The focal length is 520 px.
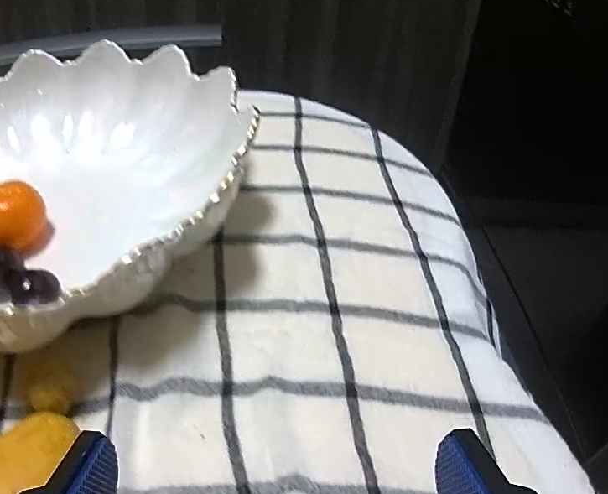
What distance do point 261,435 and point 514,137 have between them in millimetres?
623

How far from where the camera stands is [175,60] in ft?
1.18

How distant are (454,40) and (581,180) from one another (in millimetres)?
384

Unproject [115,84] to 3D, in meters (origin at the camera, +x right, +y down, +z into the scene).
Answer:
(-0.145, -0.130, 0.373)

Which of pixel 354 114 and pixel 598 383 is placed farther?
pixel 354 114

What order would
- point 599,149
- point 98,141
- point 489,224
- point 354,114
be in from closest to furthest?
point 98,141 → point 599,149 → point 489,224 → point 354,114

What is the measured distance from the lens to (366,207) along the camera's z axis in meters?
0.35

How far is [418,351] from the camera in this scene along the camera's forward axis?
10.34 inches

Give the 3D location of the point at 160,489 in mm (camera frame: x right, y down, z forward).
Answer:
(-60, 101, 194)

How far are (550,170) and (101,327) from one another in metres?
0.57

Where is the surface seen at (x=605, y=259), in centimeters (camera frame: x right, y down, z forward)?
(33.9, 0.7, 51.1)

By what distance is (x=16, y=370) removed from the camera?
232 millimetres

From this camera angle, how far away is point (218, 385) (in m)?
0.24

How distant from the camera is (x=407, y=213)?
349 millimetres

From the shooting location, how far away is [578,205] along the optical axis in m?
0.56

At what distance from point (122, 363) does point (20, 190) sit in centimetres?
12.5

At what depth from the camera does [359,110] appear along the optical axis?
893mm

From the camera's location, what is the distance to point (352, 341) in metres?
0.26

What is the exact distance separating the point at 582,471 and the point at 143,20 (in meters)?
0.80

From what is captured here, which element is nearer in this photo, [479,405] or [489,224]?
[479,405]

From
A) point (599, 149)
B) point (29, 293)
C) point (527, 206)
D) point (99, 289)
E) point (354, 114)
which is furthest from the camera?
point (354, 114)

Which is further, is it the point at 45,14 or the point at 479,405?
the point at 45,14

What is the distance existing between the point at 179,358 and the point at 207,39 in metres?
0.65
